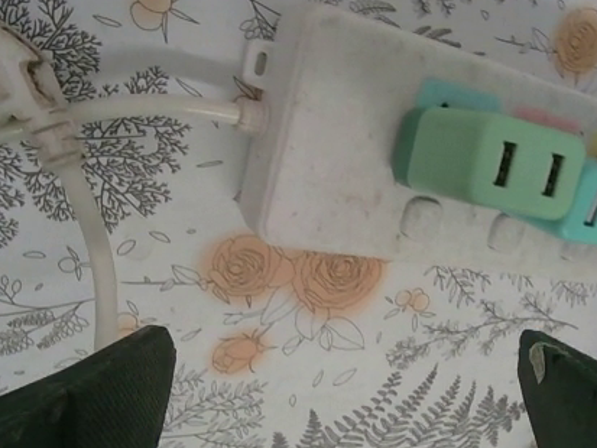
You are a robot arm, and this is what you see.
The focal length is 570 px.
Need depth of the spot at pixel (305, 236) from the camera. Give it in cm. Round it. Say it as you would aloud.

Nineteen centimetres.

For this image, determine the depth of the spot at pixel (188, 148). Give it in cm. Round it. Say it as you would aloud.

Twenty centimetres.

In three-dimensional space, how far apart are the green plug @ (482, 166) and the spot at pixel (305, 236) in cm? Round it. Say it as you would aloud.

Seven centimetres.

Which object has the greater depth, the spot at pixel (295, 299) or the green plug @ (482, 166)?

The spot at pixel (295, 299).

